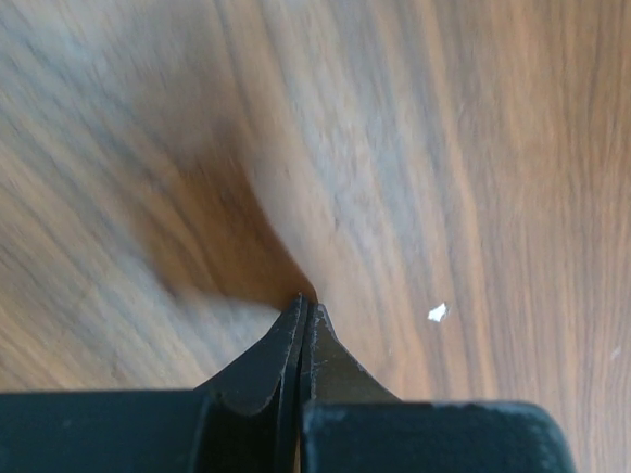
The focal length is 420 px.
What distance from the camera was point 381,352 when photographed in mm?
168

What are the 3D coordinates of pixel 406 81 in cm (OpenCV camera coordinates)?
(2.7, -4.5, 12.4)

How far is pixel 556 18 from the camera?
0.124 metres

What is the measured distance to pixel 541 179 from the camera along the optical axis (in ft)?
0.485

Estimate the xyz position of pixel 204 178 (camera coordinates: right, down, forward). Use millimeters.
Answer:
(-32, -17, 125)

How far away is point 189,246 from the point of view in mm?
133

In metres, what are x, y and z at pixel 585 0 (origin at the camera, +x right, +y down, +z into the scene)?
(0.081, -0.071, 0.123)

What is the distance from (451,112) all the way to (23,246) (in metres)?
0.133

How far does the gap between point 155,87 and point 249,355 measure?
73 mm

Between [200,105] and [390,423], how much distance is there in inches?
4.08

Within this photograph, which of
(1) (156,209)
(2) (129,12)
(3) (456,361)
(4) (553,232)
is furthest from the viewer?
(3) (456,361)

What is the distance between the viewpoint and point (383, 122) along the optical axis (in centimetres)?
12.7

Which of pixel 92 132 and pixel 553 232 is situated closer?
pixel 92 132

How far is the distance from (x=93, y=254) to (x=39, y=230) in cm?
1.5

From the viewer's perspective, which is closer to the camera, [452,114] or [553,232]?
[452,114]

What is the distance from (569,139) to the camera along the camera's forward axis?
143mm

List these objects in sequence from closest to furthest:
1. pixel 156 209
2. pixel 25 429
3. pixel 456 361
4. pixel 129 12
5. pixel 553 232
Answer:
1. pixel 25 429
2. pixel 129 12
3. pixel 156 209
4. pixel 553 232
5. pixel 456 361

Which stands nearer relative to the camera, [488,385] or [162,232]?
[162,232]

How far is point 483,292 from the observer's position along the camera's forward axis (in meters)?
0.166

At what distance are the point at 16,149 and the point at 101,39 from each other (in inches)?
1.44

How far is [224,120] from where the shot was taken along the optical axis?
11.9 centimetres

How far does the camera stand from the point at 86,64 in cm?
10.7

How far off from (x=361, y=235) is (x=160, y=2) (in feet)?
0.286
